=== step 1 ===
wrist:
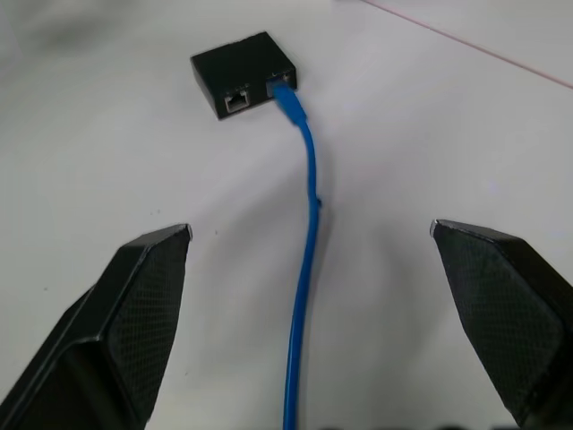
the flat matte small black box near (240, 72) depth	20.9 centimeters
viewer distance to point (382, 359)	13.1 centimeters
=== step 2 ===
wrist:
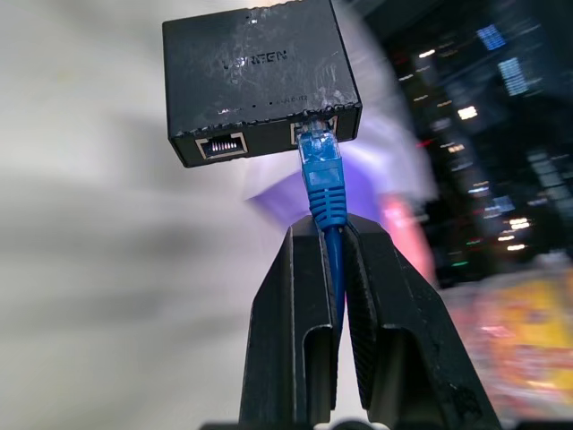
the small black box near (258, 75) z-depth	10.4 centimeters
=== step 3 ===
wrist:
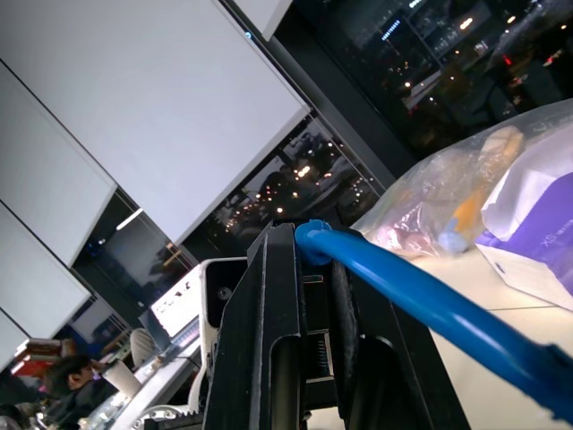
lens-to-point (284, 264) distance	7.0 centimeters
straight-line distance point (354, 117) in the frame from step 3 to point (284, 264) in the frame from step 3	112.3 centimeters
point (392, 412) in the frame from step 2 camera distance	6.4 centimeters
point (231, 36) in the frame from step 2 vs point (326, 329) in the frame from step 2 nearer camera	point (326, 329) in the frame from step 2
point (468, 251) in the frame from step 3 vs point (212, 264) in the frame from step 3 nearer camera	point (212, 264) in the frame from step 3
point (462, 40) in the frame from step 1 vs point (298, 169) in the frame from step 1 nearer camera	point (298, 169) in the frame from step 1
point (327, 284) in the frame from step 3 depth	8.2 centimeters
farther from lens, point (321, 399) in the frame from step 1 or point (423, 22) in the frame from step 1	point (423, 22) in the frame from step 1
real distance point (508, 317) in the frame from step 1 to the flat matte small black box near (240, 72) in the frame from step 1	18.7 centimeters
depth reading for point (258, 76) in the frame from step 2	10.3 centimeters
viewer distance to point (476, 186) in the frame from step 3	46.1 centimeters
